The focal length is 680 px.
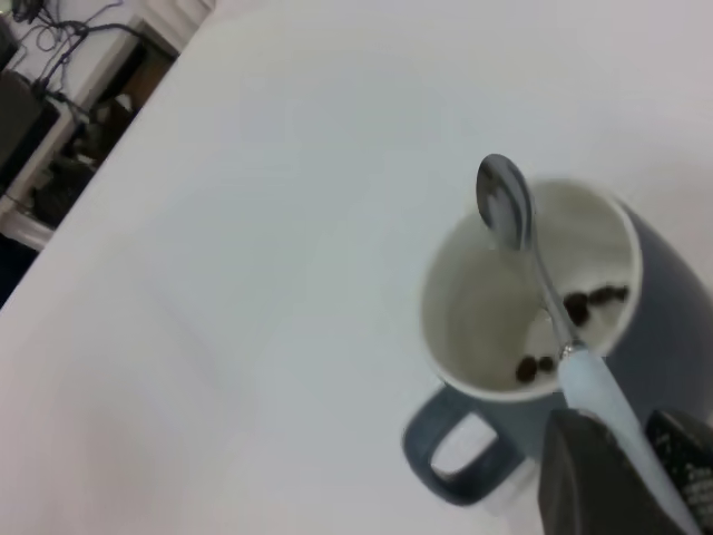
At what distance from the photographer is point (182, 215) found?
0.553m

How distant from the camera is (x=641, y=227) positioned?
0.678 feet

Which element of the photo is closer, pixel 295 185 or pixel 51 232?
pixel 295 185

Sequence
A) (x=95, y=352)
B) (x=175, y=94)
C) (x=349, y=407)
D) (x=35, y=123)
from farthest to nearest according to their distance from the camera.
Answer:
(x=35, y=123) → (x=175, y=94) → (x=95, y=352) → (x=349, y=407)

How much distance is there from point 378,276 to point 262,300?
94 mm

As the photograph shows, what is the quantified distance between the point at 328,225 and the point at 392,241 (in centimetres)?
5.8

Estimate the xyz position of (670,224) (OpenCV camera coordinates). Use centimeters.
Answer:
(13.5, -2.1, 28.9)

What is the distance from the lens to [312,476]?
1.158ft

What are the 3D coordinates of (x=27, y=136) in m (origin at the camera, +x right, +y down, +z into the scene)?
(-0.511, -0.217, 1.083)

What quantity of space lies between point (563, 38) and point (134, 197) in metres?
0.405

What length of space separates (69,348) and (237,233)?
19.8cm

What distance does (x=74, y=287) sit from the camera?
620 mm

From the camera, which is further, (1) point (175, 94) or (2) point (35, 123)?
(2) point (35, 123)

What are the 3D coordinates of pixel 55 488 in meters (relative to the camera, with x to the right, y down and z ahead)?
(-0.215, 0.157, 0.499)

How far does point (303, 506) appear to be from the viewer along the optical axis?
348 mm

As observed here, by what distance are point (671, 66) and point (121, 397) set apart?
1.333ft

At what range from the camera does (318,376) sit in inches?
14.98

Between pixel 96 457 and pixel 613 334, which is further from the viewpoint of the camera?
pixel 96 457

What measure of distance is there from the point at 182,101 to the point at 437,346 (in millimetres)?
493

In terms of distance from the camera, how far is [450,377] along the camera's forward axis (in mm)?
216

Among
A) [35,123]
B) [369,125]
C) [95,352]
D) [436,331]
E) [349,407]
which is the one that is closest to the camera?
[436,331]

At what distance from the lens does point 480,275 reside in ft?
0.791

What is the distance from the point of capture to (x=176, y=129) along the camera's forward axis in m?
0.627
